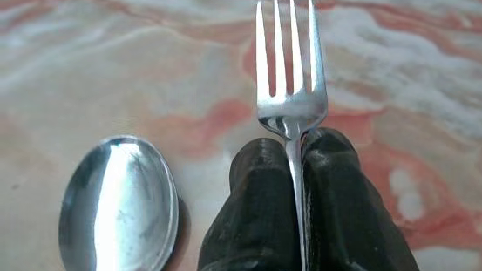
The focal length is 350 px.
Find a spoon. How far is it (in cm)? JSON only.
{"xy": [118, 215], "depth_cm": 11.7}
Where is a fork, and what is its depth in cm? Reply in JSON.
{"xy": [289, 115], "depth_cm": 12.3}
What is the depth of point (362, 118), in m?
0.16
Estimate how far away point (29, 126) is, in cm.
15.1
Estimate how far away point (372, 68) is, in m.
0.19
